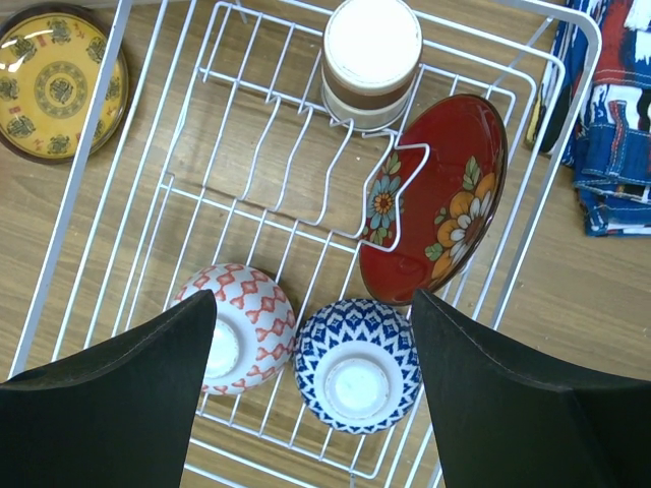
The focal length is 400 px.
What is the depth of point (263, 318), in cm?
31.6
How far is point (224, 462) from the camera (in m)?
0.392
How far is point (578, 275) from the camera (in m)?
0.357
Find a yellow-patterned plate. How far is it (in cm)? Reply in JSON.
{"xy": [53, 43], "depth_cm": 38.3}
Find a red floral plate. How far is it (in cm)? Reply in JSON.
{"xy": [449, 203], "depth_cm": 26.9}
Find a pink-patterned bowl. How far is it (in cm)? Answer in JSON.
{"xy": [254, 340], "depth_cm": 31.0}
